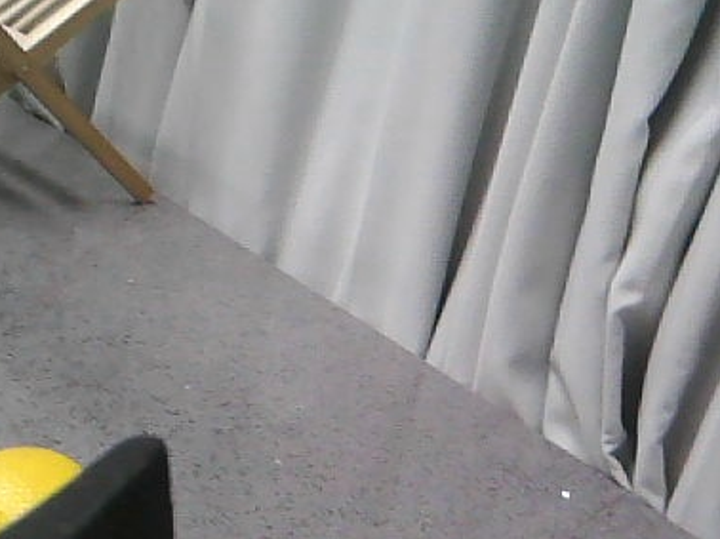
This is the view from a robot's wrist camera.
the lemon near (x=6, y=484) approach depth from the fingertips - 23.2 cm
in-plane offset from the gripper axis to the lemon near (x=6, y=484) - 19.4 cm left; 15.7 cm down
